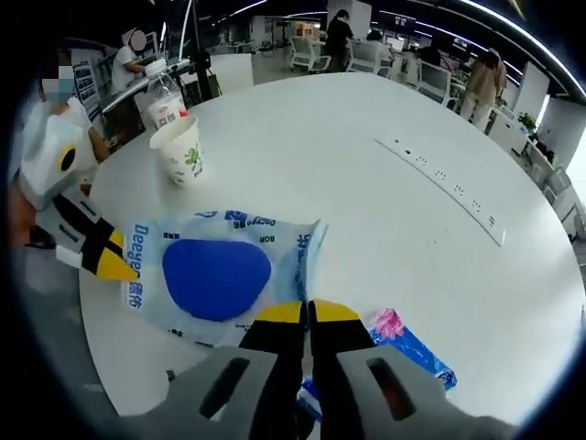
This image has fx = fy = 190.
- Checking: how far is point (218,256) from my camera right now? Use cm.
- Roughly 16.4cm
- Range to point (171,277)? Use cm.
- Roughly 14.9cm
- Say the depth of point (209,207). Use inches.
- Roughly 8.4in
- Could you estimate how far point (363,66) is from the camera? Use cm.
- Roughly 205.2cm
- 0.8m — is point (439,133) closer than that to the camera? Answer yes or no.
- Yes
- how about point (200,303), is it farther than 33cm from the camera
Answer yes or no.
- No
